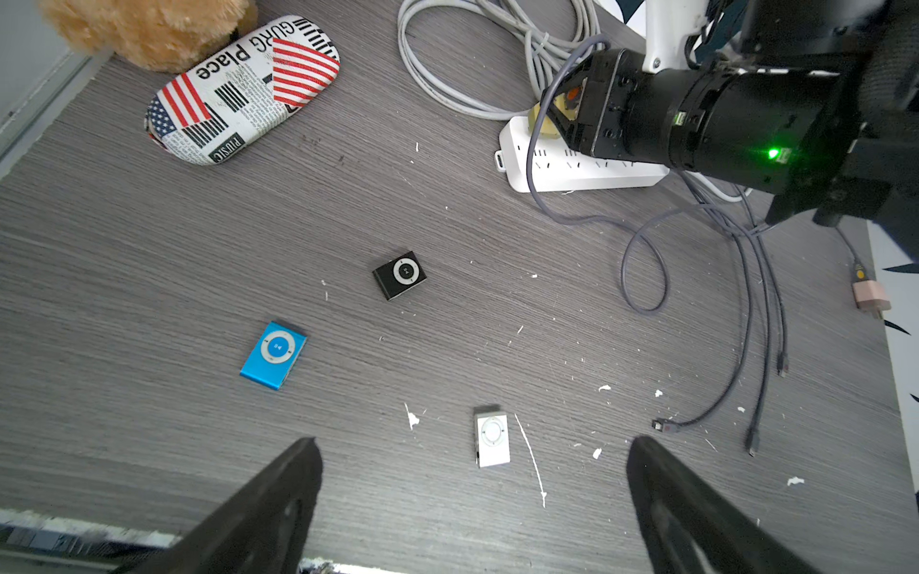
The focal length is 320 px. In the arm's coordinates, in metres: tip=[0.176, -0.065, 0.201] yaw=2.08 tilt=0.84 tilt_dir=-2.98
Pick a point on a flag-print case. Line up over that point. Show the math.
Flag-print case: pixel (242, 89)
Where the gripper would land: (386, 410)
Error right in the image ≈ -0.132 m
Error up in the image ≈ 0.226 m
Image right, in the arm's axes = (cos(yaw), sin(yaw)) = (cos(2.08), sin(2.08)) = (-0.487, 0.873)
Image up, in the arm's axes = (-sin(yaw), cos(yaw)) = (-0.873, -0.487)
Move = error right × image right + error up × image up = -0.132 × (-0.487, 0.873) + 0.226 × (-0.873, -0.487) = (-0.133, -0.225) m
New position = tip + move = (0.176, -0.065) + (-0.133, -0.225) = (0.043, -0.290) m
Distance to move = √((-0.133)² + (-0.225)²) = 0.261 m
Lined up already (within 0.02 m)? 0.261 ≥ 0.02, so no
